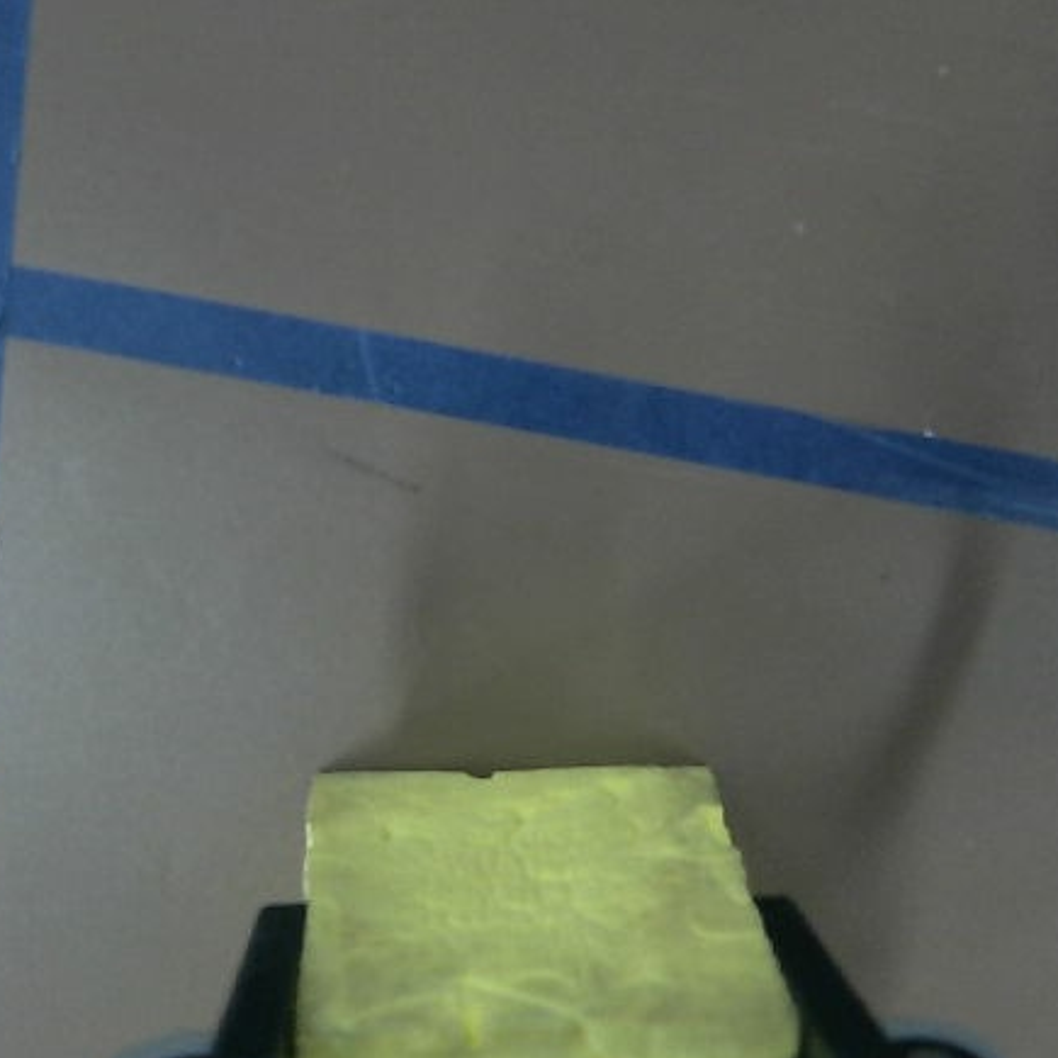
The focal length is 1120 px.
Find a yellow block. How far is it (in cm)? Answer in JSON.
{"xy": [538, 942], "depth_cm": 13.7}
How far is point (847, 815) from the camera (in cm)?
17.7
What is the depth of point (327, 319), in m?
0.156
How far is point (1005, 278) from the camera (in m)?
0.153
